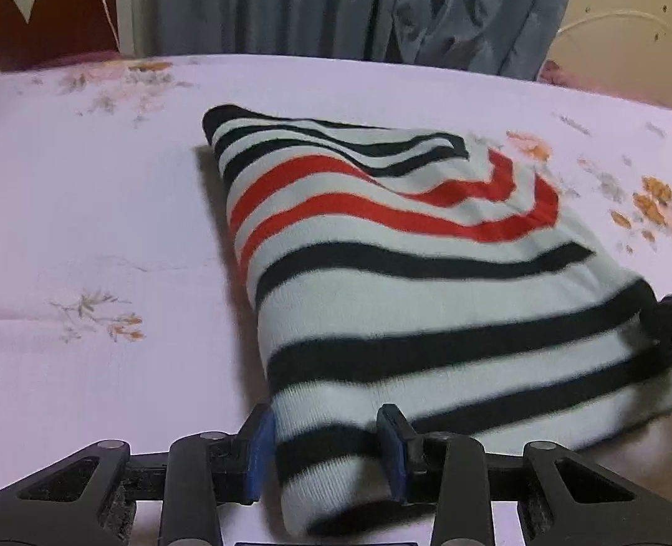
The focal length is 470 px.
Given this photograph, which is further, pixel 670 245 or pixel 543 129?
pixel 543 129

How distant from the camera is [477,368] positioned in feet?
0.598

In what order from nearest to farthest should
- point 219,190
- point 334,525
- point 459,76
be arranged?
point 334,525
point 219,190
point 459,76

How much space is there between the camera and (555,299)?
22.3cm

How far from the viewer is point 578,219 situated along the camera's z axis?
27.9cm

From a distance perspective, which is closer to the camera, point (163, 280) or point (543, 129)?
point (163, 280)

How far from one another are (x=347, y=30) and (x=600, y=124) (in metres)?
1.140

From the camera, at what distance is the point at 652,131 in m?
0.587

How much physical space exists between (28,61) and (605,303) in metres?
1.780

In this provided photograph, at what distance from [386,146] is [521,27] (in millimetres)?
1502

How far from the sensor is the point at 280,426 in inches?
5.99

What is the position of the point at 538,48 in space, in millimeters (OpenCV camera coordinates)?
(730, -819, 1438)

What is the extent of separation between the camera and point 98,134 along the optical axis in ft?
1.175

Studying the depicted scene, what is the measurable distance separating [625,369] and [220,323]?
8.08 inches

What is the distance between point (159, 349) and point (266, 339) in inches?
2.42

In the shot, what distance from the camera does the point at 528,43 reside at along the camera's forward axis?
143.6 centimetres

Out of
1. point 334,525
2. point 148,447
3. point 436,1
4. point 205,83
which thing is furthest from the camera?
point 436,1

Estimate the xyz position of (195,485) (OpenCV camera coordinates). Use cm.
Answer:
(-2.7, 4.0, 7.9)

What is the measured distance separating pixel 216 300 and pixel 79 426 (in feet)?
0.307

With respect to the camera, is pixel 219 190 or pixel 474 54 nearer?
pixel 219 190

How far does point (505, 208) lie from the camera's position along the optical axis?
0.909 ft

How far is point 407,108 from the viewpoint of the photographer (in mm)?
461

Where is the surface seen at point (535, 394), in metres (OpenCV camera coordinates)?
(0.085, 0.051, 0.181)
